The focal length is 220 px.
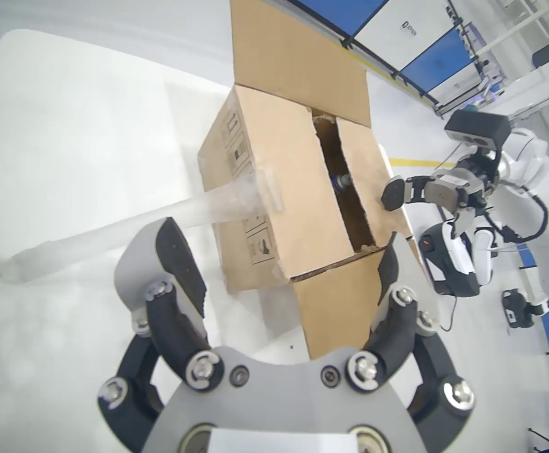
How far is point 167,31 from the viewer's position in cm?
123.4

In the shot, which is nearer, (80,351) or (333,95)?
(80,351)

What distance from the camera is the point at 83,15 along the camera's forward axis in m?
0.995

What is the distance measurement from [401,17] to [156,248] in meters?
3.470

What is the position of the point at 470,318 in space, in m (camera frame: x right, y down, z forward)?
(2.206, 1.046, 2.250)

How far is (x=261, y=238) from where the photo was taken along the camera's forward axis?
9.27 inches

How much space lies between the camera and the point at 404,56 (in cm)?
272.1

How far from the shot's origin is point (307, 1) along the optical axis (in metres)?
1.936

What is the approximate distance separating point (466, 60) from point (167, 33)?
413.3 centimetres

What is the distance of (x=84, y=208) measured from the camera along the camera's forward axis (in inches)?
10.85

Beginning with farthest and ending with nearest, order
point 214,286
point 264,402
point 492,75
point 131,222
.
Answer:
point 492,75, point 214,286, point 131,222, point 264,402

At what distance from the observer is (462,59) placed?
2.843 meters

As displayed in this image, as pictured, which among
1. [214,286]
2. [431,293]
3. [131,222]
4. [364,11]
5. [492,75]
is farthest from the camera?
[492,75]

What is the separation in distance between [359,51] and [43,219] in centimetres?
346.1

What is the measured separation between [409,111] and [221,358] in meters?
4.012

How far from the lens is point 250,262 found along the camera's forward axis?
263mm

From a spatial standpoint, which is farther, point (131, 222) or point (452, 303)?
point (452, 303)

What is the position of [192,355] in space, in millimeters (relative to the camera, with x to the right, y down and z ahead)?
(-25, 40, 67)

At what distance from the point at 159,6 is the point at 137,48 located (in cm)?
44.9

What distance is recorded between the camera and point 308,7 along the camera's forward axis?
1.998m

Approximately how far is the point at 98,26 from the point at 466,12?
5.294 metres

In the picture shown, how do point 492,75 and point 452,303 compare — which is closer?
point 452,303

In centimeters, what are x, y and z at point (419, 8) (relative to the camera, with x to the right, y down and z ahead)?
(158.6, -241.0, 207.4)
